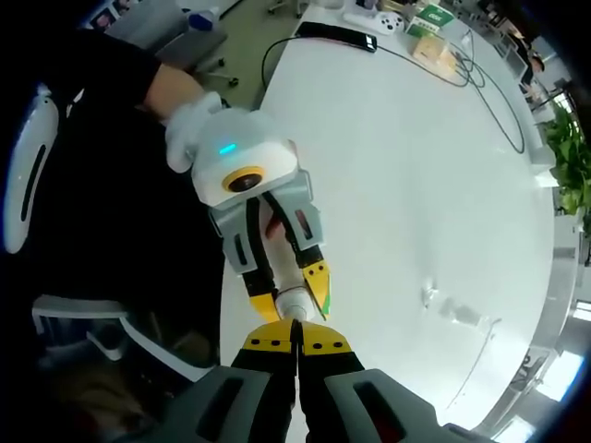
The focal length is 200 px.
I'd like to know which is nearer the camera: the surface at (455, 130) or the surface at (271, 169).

surface at (271, 169)

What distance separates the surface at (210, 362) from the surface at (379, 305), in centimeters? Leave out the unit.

30

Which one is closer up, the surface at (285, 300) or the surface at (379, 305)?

surface at (285, 300)

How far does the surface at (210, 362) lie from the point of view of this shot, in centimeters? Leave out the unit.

26

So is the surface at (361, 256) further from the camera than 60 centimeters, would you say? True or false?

False

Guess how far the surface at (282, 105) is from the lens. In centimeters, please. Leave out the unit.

24

